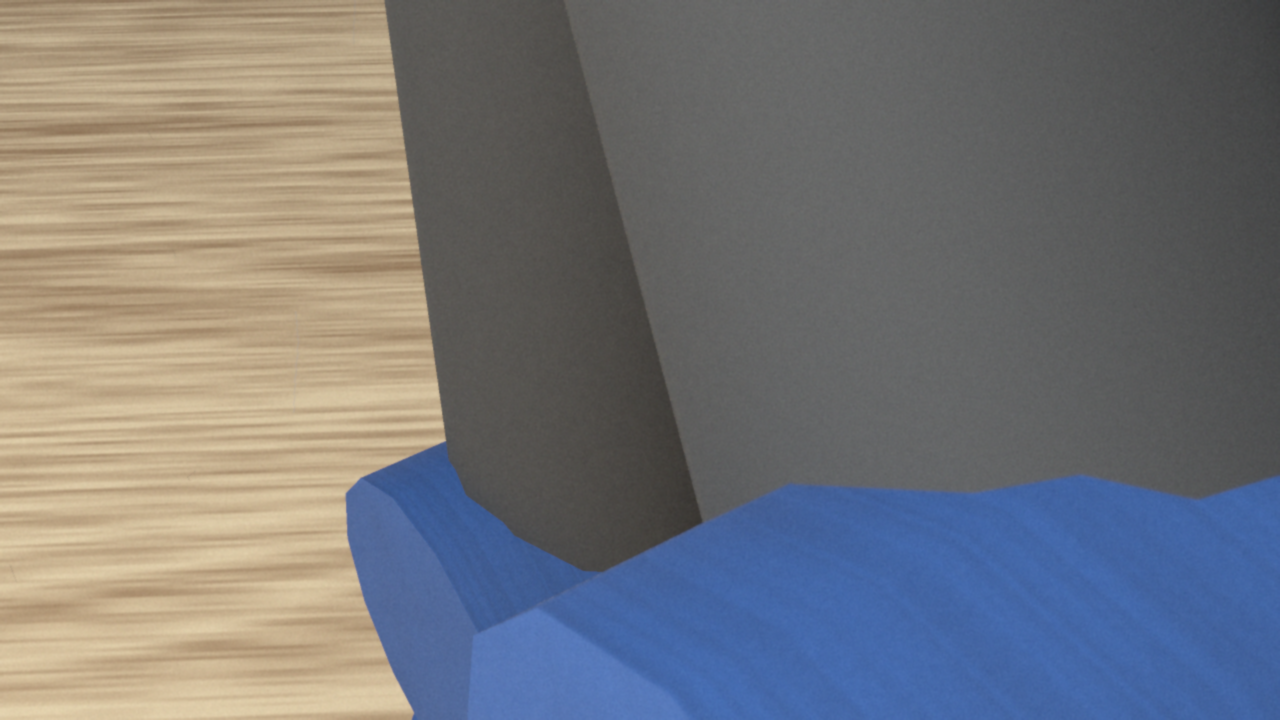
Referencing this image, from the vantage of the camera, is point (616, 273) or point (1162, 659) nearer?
point (1162, 659)

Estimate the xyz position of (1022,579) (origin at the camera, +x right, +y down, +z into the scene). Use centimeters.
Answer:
(2.9, 1.6, 12.7)

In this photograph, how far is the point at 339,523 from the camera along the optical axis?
24.11 inches

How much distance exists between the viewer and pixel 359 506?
42.7cm

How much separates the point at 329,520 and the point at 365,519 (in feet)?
0.63

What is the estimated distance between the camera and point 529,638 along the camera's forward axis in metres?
0.14

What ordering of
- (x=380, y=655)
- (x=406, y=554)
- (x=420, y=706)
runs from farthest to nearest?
(x=380, y=655)
(x=420, y=706)
(x=406, y=554)

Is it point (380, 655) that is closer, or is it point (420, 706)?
point (420, 706)

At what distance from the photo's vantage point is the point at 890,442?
142 mm

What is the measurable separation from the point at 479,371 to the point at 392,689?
0.22 meters

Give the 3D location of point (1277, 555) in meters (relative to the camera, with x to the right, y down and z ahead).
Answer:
(0.048, 0.015, 0.129)

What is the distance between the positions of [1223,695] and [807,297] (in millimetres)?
48

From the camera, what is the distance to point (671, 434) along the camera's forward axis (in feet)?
1.22

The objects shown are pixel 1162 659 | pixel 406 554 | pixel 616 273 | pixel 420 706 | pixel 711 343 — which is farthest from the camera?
pixel 420 706

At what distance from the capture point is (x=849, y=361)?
0.14 metres

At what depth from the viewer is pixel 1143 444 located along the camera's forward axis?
5.29 inches

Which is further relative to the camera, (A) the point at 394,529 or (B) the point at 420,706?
(B) the point at 420,706

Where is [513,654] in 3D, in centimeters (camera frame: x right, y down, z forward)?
(-1.1, 2.6, 14.8)

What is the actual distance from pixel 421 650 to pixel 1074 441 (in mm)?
313

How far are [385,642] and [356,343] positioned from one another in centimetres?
24.8

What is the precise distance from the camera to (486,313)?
1.150ft

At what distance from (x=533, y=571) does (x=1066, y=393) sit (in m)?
0.26

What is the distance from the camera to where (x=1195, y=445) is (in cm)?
13.4
